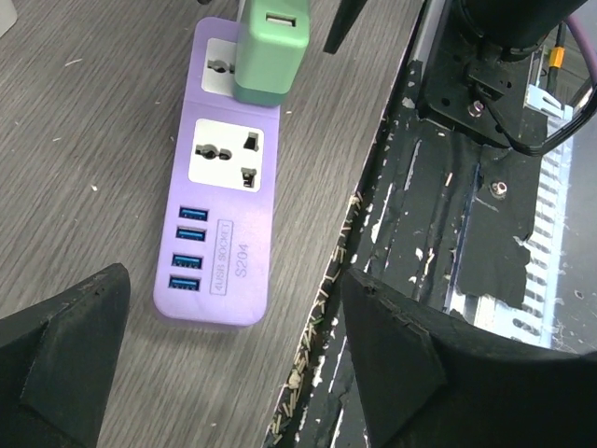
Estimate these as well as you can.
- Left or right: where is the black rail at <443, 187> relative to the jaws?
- right
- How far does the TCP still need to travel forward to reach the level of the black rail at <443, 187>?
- 96 mm
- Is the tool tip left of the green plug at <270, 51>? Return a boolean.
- true
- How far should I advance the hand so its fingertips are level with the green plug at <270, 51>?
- 79 mm
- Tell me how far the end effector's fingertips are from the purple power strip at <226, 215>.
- 40 mm
